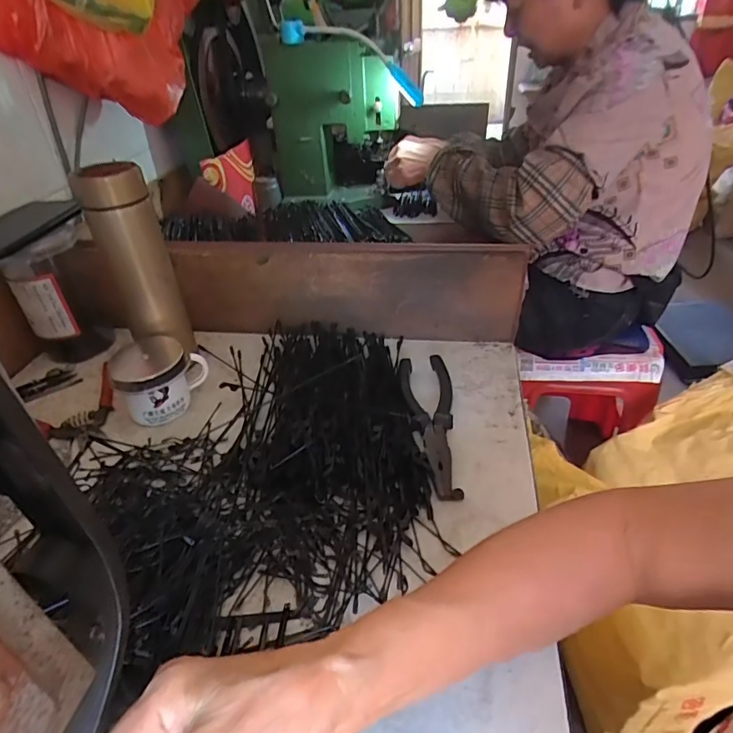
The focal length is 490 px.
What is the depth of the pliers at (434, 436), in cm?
47.3
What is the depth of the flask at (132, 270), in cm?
53.2
